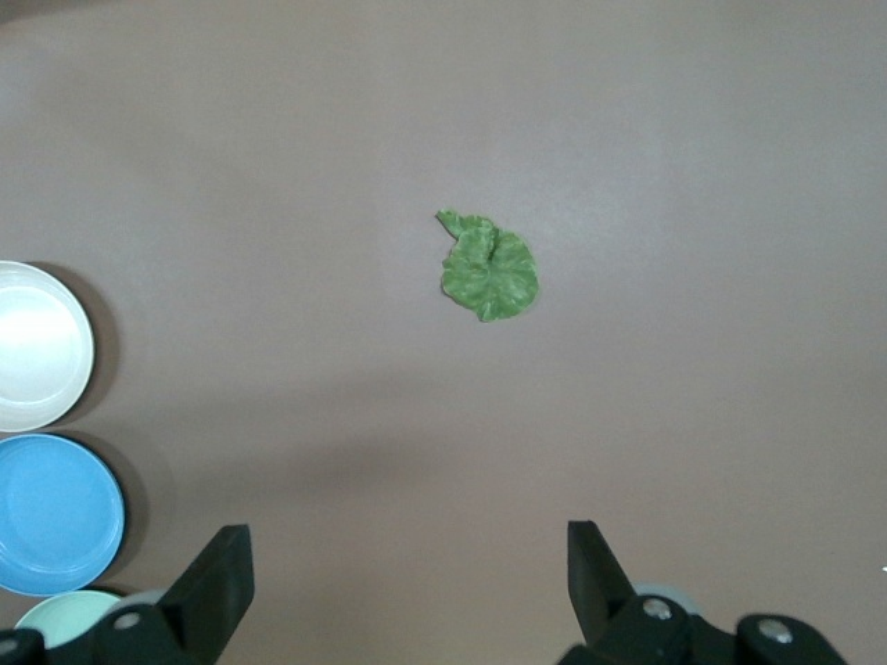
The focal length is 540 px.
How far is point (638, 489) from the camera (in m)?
0.650
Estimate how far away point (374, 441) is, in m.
0.644
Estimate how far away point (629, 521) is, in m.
0.652
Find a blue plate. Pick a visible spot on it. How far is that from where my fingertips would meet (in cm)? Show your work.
Where the fingertips would meet: at (411, 529), depth ≈ 16.4 cm
Blue plate: at (63, 518), depth ≈ 62.5 cm
Forward = object depth - fingertip depth = 62.5 - 16.4 = 46.1 cm
Right of the fingertips ≈ -44.1 cm
Down from the fingertips ≈ 15.7 cm
Straight-line distance = √(forward² + right² + down²) = √(46.1² + (-44.1)² + 15.7²) = 65.7 cm
